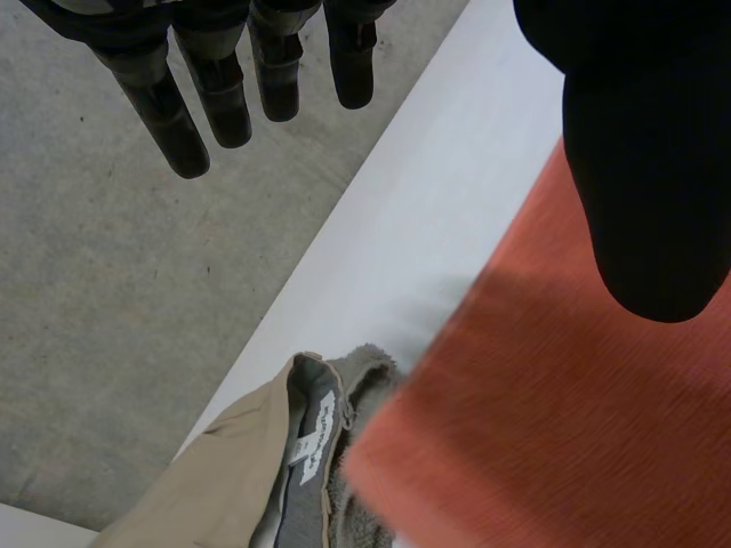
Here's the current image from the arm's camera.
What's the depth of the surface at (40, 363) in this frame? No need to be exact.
~53 centimetres

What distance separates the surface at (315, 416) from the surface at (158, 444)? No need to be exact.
~43 centimetres

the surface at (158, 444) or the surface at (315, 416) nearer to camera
the surface at (315, 416)

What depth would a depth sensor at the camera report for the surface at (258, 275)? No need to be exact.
~63 centimetres

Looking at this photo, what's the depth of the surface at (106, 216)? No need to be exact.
~55 centimetres

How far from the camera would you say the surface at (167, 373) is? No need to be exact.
~59 centimetres

